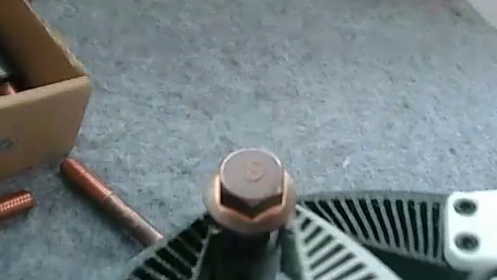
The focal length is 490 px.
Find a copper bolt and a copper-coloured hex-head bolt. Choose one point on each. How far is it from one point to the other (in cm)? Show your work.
Copper bolt: pixel (94, 188), depth ≈ 23.6 cm
Copper-coloured hex-head bolt: pixel (250, 194), depth ≈ 10.3 cm
Gap across the image ≈ 7.8 cm
Depth gap = 23.6 − 10.3 = 13.3 cm
Distance = √(gap across the image² + depth gap²) = √(7.8² + 13.3²) = 15.4 cm
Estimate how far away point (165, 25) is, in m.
0.36
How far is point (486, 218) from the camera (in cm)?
13.2
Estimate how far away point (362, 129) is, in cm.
37.8
